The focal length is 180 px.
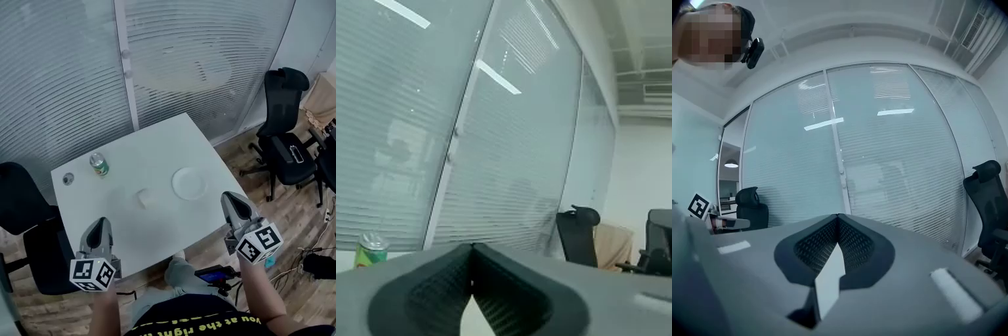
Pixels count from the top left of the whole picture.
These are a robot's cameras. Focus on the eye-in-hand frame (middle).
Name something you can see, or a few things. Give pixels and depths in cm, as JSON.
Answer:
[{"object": "green can", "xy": [372, 249], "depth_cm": 26.7}]

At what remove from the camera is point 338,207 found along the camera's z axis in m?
0.367

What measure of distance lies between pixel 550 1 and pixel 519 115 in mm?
1006

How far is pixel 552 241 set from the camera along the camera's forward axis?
1.498 m

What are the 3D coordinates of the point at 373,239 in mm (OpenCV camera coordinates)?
(-246, 145, 282)

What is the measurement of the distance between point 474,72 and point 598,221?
4.889 feet

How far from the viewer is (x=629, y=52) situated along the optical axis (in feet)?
7.846

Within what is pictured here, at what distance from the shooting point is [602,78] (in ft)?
6.755

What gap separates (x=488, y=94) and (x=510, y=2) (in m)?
0.553

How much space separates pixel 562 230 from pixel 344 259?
1.294 metres

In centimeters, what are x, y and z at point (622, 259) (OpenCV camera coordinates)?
(177.1, 133.4, 235.2)

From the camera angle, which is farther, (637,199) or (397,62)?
(637,199)

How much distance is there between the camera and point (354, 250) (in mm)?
406

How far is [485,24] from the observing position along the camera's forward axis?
63.8 cm

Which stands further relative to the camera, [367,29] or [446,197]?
[446,197]

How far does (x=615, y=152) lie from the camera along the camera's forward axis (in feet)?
10.793

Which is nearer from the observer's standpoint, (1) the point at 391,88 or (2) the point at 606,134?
(1) the point at 391,88

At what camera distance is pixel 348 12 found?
278 mm
